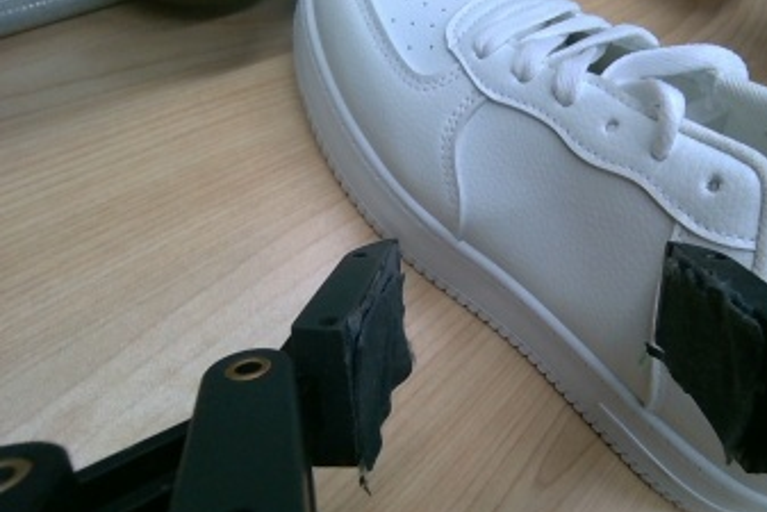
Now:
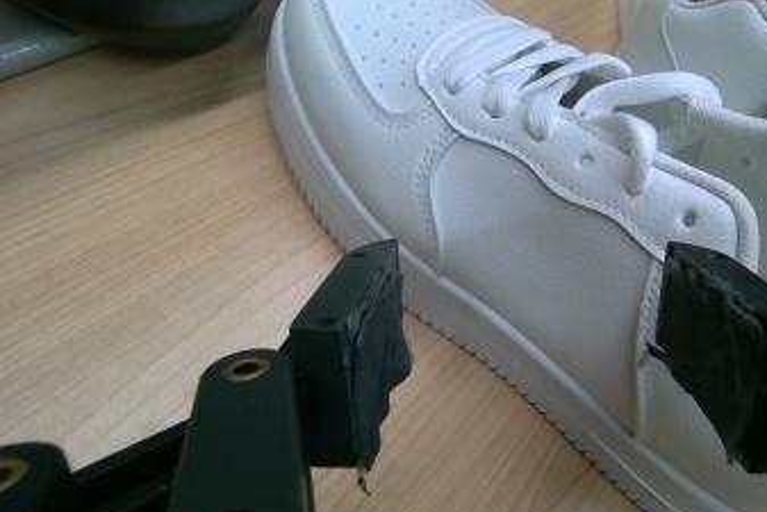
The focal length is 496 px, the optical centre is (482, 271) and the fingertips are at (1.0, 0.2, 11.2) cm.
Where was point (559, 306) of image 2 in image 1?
[577, 271]
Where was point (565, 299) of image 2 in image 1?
[584, 263]
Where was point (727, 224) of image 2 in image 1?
[751, 189]
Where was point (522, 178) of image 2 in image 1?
[547, 143]
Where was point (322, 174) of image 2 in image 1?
[345, 135]
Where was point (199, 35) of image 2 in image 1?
out of view
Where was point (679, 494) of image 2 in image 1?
[686, 467]
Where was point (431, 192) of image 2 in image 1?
[455, 154]
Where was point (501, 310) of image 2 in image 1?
[518, 275]
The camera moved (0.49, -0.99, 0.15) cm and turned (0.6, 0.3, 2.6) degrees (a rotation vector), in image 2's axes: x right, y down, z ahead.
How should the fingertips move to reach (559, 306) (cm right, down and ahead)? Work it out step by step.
In image 1: (577, 271)
Lens distortion: small
Without the rotation = (577, 271) rotated by (-0.6, -0.3, -2.6) degrees = (574, 272)
Disparity in y = 272 − 306 = -34 px
Pixels from centre = 272 − 271 = 1 px
Depth = (focal length × move down − pixels from centre × move ahead) ÷ disparity = (496 × (-0.99) − 1 × 0.15) ÷ (-34) = (-491.04 − 0.15) ÷ (-34) = -491.19 ÷ (-34) = 14.4 cm
Right of the camera = (x − centre x) × depth ÷ focal length = (559 − 482) × 14.4 ÷ 496 = 2.2 cm
Down from the camera = (y − centre y) × depth ÷ focal length = (306 − 271) × 14.4 ÷ 496 = 1.0 cm
Offset = (right, down, depth) − fingertips = (2.2, 1.0, 14.4) − (1.0, 0.2, 11.2) = (1.2, 0.8, 3.2) cm
Between the fingers? no
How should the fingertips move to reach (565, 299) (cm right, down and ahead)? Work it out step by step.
In image 1: (584, 263)
Lens distortion: small
Without the rotation = (584, 263) rotated by (-0.6, -0.3, -2.6) degrees = (581, 264)
Disparity in y = 264 − 299 = -35 px
Pixels from centre = 264 − 271 = -7 px
Depth = (focal length × move down − pixels from centre × move ahead) ÷ disparity = (496 × (-0.99) − (-7) × 0.15) ÷ (-35) = (-491.04 − (-1.05)) ÷ (-35) = -489.99 ÷ (-35) = 14.0 cm
Right of the camera = (x − centre x) × depth ÷ focal length = (565 − 482) × 14.0 ÷ 496 = 2.3 cm
Down from the camera = (y − centre y) × depth ÷ focal length = (299 − 271) × 14.0 ÷ 496 = 0.8 cm
Offset = (right, down, depth) − fingertips = (2.3, 0.8, 14.0) − (1.0, 0.2, 11.2) = (1.3, 0.6, 2.8) cm
Between the fingers? no
